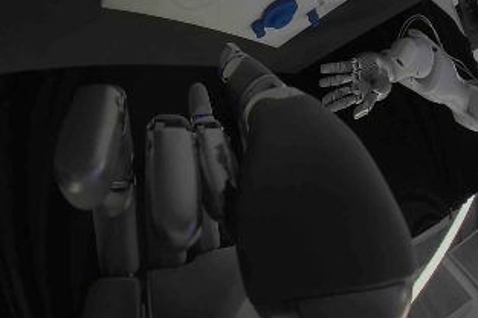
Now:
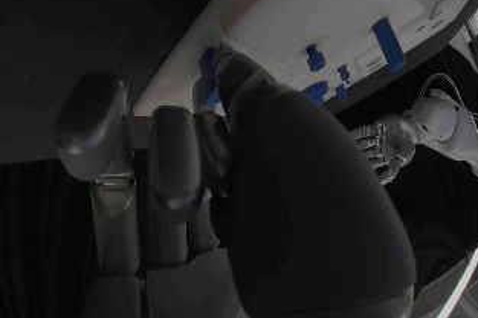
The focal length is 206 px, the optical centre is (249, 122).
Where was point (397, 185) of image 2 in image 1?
[379, 135]
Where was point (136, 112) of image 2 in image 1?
[103, 4]
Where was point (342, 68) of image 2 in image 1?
out of view
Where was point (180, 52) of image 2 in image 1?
out of view
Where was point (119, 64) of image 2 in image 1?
out of view
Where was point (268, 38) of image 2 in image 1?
out of view
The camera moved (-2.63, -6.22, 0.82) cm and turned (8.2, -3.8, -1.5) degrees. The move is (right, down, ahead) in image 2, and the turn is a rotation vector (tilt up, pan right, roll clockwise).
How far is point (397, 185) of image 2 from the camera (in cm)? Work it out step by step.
In image 1: (379, 135)
Lens distortion: too large to triangulate
Depth ~ 99.7 cm
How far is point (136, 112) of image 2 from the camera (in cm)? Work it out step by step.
In image 1: (103, 4)
Lens distortion: too large to triangulate
Depth ~ 16.3 cm
